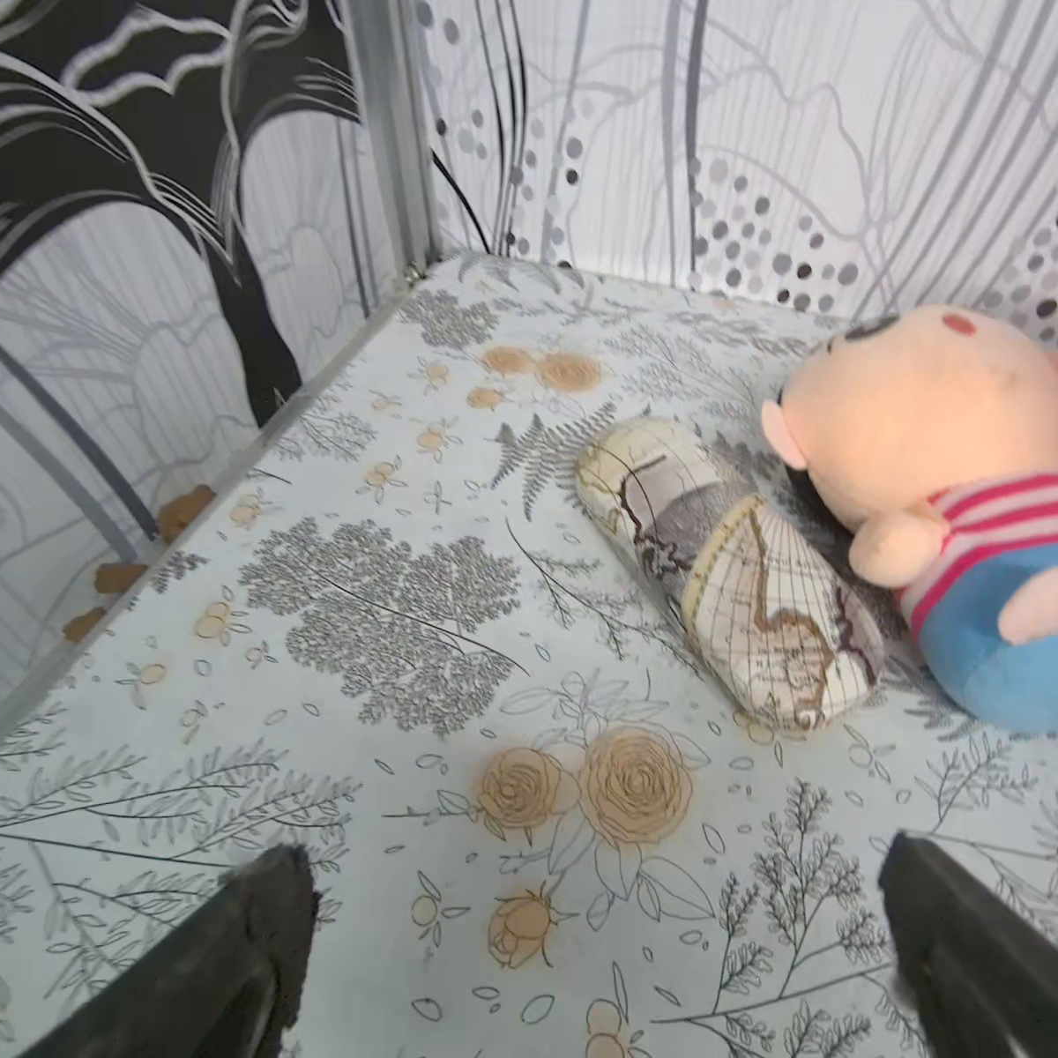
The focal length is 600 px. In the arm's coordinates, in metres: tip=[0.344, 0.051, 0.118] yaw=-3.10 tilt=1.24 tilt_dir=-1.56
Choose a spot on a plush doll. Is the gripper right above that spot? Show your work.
Plush doll: at (1015, 551)
Going straight down, the gripper lands at: (566, 992)
Gap right in the picture: about 0.143 m
Gap up in the picture: about 0.101 m
Picture right, in the arm's axes = (cos(yaw), sin(yaw)) = (cos(-3.10), sin(-3.10)) = (-0.999, -0.042)
Picture up, in the arm's axes = (-sin(yaw), cos(yaw)) = (0.042, -0.999)
Move = gap right * picture right + gap up * picture up = 0.143 * (-0.999, -0.042) + 0.101 * (0.042, -0.999) = (-0.139, -0.107) m
Target = tip + move = (0.344, 0.051) + (-0.139, -0.107) = (0.205, -0.056) m
Length of the move = sqrt((-0.139)^2 + (-0.107)^2) = 0.175 m
Lined up (within 0.02 m)? 0.175 >= 0.02, so no
